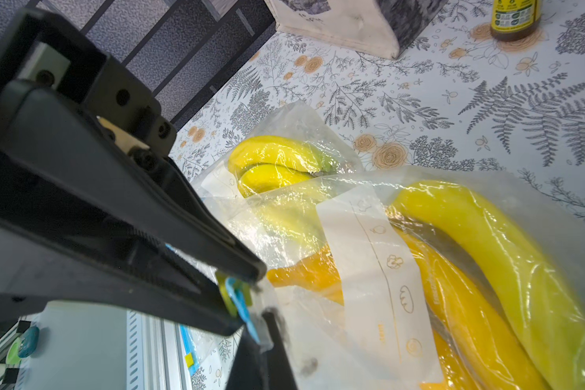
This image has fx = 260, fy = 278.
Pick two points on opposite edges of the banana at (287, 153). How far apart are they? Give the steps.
Physical size ≈ 13.0 cm
Edge pixels: (229, 159), (322, 151)
Size in pixels = √((322 - 229)² + (159 - 151)²) = 93 px
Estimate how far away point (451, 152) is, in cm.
30.4
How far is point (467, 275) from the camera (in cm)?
19.1
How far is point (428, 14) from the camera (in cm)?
40.6
